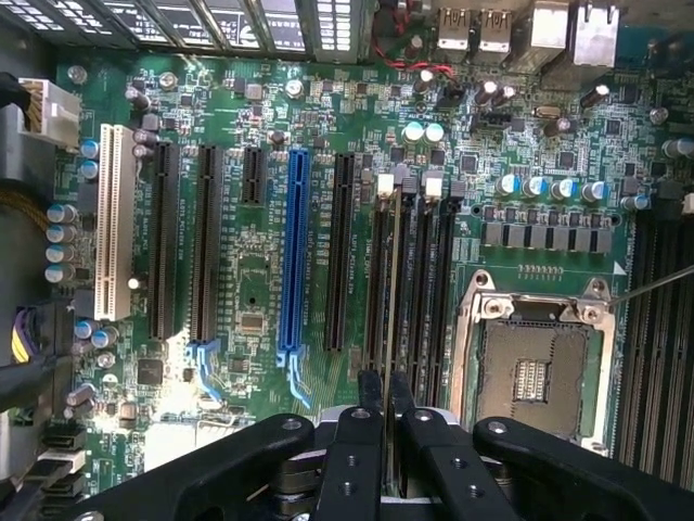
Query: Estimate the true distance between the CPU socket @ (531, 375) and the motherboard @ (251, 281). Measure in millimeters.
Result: Estimated: 140 mm.
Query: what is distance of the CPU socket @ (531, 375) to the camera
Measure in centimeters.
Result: That's 20.2 cm.
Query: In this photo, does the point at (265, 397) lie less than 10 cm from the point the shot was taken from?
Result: no
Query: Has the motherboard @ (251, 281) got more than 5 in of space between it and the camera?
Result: yes
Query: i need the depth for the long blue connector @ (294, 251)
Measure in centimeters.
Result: Estimated at 19.3 cm.
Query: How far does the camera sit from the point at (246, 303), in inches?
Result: It's roughly 7.9 in from the lens.
